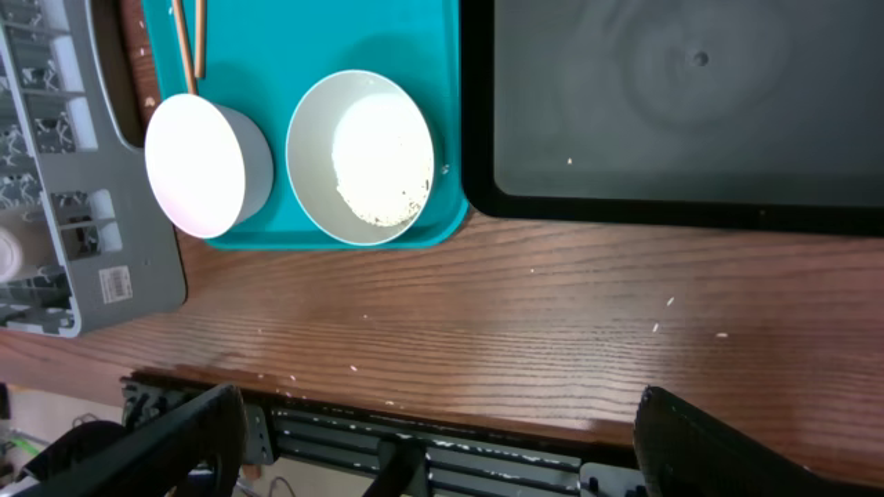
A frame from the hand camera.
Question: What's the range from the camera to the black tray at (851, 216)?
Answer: The black tray sits about 24.2 centimetres away.

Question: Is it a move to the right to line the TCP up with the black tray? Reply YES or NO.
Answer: YES

